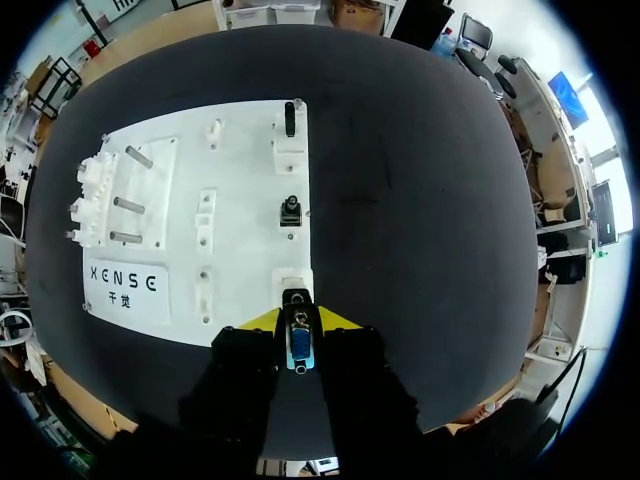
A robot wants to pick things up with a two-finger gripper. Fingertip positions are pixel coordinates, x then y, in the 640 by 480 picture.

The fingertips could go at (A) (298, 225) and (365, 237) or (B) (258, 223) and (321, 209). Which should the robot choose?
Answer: B

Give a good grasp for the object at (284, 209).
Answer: [[269, 215], [312, 216]]

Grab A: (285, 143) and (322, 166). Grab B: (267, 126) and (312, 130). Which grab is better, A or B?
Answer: B

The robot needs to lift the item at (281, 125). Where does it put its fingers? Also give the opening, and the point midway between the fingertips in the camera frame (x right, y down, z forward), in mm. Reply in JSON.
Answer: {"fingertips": [[260, 130], [318, 129]], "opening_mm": 50, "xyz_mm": [-16, -90, 168]}

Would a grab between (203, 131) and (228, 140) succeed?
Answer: Yes

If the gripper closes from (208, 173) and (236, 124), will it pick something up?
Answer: No

